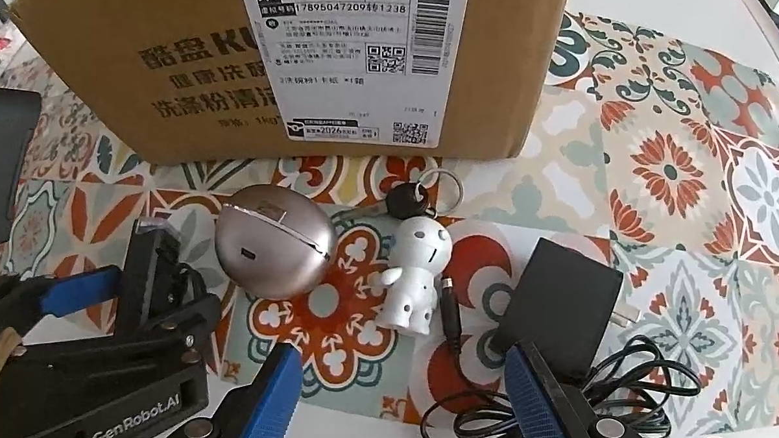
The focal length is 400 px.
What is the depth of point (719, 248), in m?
0.180
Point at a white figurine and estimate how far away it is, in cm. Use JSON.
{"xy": [420, 253], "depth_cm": 16.7}
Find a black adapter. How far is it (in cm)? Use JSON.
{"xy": [564, 297], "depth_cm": 15.2}
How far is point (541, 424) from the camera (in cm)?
8.6
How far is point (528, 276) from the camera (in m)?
0.158
